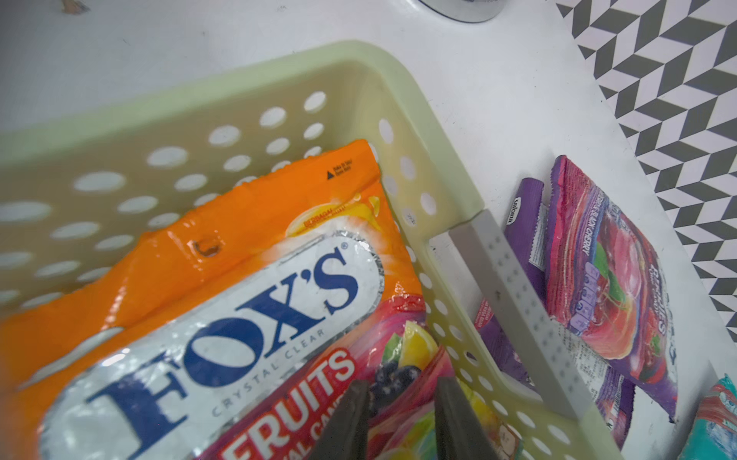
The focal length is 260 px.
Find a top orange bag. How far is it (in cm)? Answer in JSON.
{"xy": [247, 280], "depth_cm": 9.4}
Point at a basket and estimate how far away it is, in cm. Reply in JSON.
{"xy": [103, 174], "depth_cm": 6.9}
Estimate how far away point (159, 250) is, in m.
0.085
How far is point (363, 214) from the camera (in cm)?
11.3
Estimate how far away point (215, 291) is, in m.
0.090
